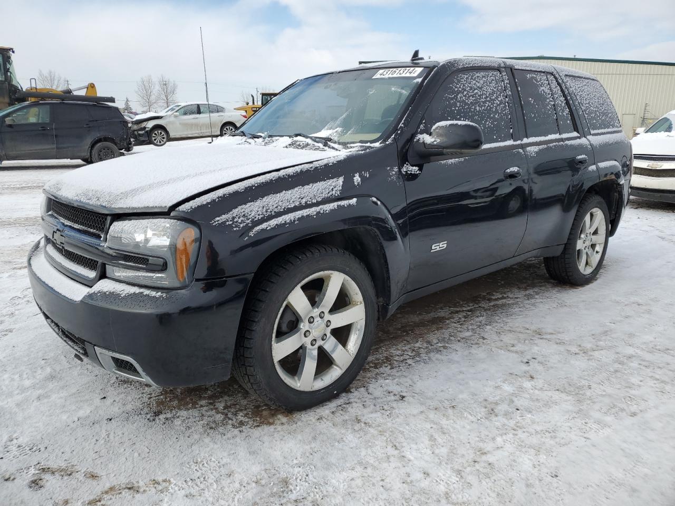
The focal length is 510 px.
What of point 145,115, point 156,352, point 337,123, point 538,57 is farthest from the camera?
point 538,57

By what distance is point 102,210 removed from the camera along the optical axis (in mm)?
2129

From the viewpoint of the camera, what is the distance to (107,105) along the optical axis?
12805mm

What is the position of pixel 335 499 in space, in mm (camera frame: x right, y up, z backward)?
(-7, -920, -1886)

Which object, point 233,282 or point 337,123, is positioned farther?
point 337,123

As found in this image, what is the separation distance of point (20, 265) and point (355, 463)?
4.07 meters

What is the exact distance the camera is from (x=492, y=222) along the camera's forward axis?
3.15 metres

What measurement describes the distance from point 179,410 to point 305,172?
1315 millimetres

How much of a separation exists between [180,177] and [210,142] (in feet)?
4.43

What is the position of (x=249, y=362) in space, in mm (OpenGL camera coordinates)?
(-381, -472, -2178)

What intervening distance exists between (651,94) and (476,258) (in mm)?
34216

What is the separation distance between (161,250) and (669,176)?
7.79m

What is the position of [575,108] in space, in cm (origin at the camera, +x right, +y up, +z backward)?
(188, 114, -399)

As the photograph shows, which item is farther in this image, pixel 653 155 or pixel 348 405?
pixel 653 155

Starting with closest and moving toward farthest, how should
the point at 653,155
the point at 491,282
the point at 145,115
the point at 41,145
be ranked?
1. the point at 491,282
2. the point at 653,155
3. the point at 41,145
4. the point at 145,115

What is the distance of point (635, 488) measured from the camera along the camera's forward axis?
6.31 ft

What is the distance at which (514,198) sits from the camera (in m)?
3.27

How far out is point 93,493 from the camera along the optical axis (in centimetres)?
192

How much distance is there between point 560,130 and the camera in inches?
148

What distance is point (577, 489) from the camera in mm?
1915

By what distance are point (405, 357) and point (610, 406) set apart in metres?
1.08

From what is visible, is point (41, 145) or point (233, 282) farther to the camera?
point (41, 145)

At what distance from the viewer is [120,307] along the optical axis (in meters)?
1.99
